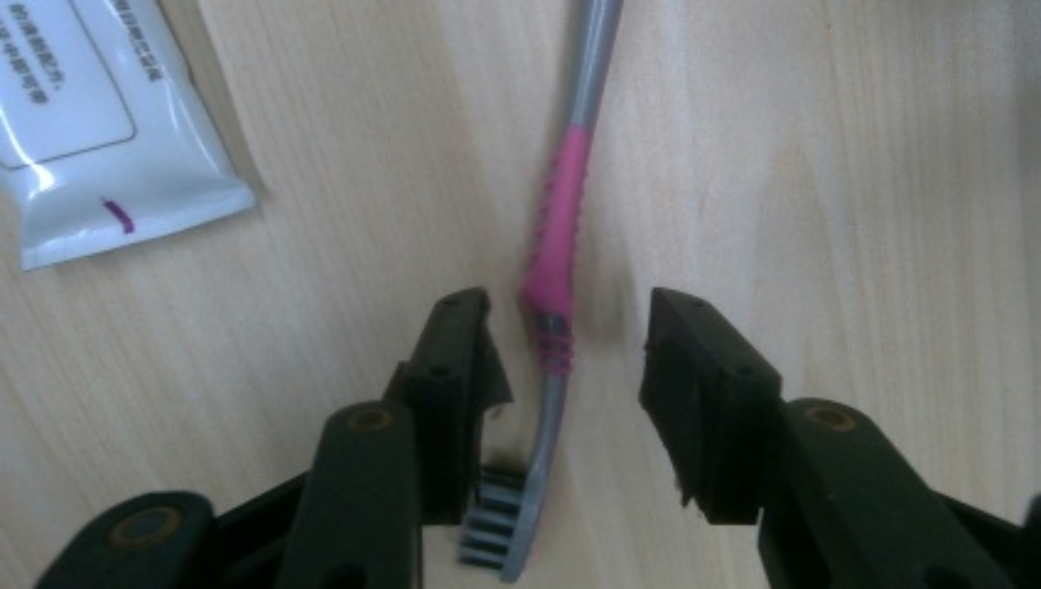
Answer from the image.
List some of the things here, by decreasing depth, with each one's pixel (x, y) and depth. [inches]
1. pink and gray toothbrush: [499, 531]; 5.1 in
2. white plastic packet: [106, 138]; 3.8 in

